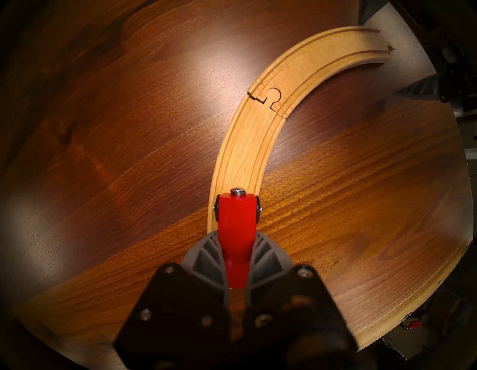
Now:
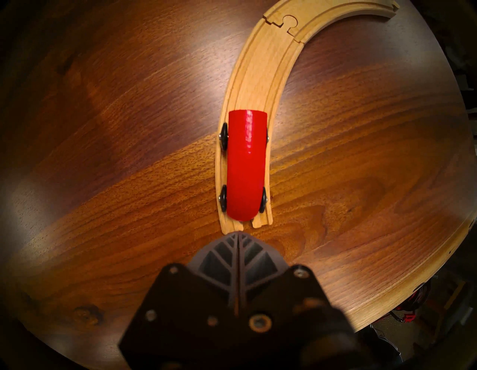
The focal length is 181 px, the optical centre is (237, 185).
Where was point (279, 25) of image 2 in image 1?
[263, 101]
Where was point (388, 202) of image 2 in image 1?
[372, 251]
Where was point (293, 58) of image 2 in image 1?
[278, 135]
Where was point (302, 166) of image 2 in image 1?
[290, 229]
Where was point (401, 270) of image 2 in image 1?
[387, 306]
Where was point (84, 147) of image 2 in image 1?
[95, 216]
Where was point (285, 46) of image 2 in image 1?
[268, 123]
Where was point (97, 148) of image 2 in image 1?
[108, 218]
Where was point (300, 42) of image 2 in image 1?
[283, 117]
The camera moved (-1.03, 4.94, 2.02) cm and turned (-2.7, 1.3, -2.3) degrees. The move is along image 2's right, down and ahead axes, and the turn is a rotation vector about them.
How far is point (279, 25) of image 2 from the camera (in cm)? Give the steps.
In image 1: (263, 101)
Lens distortion: too large to triangulate
Depth: about 12.2 cm
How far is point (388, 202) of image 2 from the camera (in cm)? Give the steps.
In image 1: (372, 251)
Lens distortion: too large to triangulate
Depth: about 15.4 cm
